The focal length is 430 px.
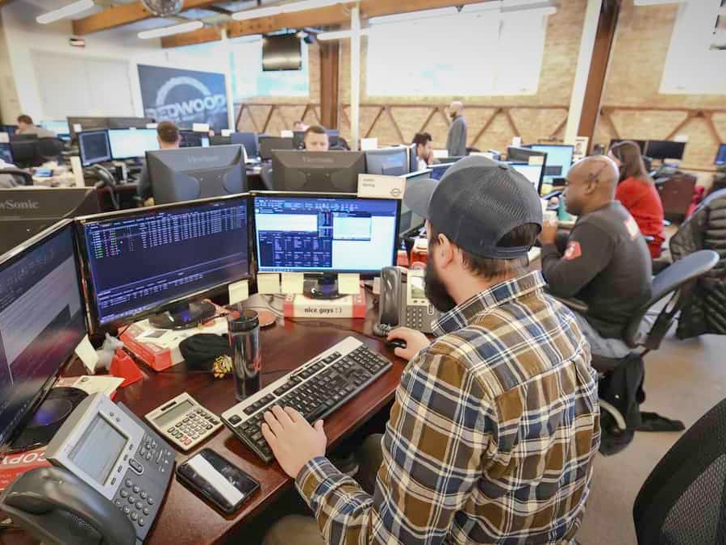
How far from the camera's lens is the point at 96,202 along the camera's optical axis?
1.46 metres

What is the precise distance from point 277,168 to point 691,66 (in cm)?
765

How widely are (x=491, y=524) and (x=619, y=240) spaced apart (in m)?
1.66

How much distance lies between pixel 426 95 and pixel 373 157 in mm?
7454

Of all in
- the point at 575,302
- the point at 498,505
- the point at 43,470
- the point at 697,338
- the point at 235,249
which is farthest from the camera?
the point at 697,338

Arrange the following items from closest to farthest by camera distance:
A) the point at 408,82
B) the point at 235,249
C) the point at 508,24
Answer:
the point at 235,249 < the point at 508,24 < the point at 408,82

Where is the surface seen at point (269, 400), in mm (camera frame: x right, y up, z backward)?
(-234, -317, -1081)

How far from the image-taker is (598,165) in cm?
220

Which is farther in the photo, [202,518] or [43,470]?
[202,518]

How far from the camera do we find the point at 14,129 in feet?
21.8

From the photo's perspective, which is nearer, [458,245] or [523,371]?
[523,371]

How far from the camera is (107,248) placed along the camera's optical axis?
118 centimetres

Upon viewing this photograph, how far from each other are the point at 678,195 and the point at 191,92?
1037cm

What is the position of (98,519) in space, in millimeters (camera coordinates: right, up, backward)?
(-379, -353, -621)

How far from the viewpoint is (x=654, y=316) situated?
10.7 feet

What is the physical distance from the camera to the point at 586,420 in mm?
863

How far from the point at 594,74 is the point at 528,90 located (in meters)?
1.61

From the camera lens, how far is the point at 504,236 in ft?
2.77

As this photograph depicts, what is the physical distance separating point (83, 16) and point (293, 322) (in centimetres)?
1020

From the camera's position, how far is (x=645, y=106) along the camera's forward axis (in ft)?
23.4

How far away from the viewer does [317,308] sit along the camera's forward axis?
160 cm

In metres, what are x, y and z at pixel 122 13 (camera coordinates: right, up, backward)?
(-4.39, 4.72, -7.92)
